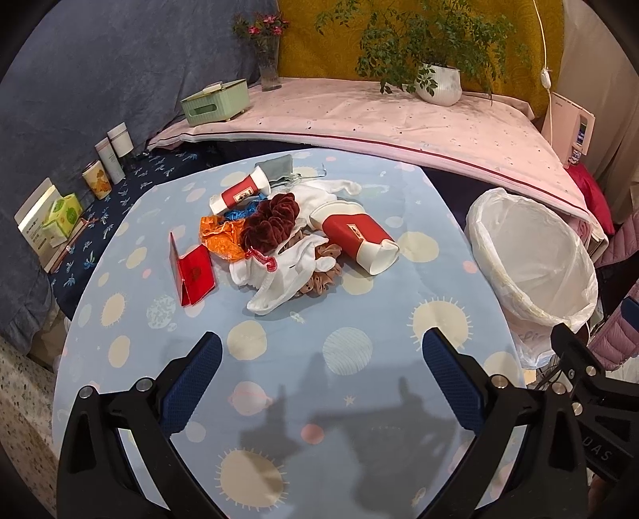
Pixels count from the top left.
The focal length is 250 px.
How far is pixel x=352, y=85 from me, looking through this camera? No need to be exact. 821 mm
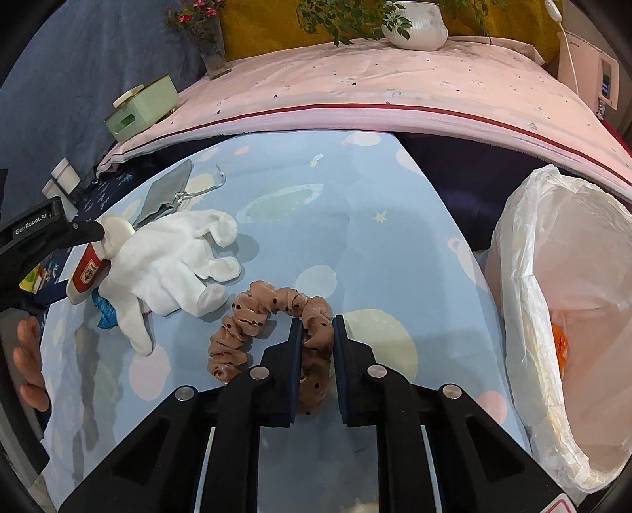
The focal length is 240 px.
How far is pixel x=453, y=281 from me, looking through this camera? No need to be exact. 119 mm
